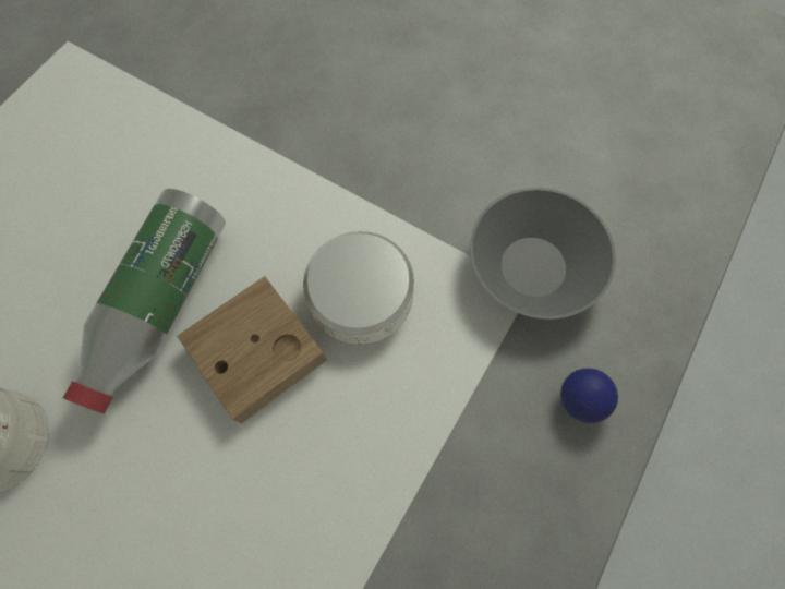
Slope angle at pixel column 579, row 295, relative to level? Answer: Roughly 49°
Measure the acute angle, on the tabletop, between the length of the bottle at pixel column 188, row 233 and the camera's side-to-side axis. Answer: Roughly 70°
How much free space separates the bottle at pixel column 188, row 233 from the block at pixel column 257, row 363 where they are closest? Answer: Roughly 0.010 metres
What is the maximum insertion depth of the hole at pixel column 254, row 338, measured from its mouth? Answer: Roughly 0.006 metres
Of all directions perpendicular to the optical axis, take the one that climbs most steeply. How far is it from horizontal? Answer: Roughly 21°
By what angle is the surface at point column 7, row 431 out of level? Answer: Roughly 90°
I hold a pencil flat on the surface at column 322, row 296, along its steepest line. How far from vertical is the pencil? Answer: Roughly 90°
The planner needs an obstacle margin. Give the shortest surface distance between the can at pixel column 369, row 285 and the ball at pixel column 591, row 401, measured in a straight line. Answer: Roughly 0.127 metres
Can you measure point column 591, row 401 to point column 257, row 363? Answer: Roughly 0.239 metres
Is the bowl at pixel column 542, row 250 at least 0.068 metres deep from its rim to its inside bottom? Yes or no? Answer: No
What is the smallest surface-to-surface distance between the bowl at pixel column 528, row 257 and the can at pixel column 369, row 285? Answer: Roughly 0.045 metres
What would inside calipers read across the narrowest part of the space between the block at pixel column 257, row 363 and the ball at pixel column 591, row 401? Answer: Roughly 0.177 metres
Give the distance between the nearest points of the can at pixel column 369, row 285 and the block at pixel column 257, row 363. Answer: Roughly 0.011 metres
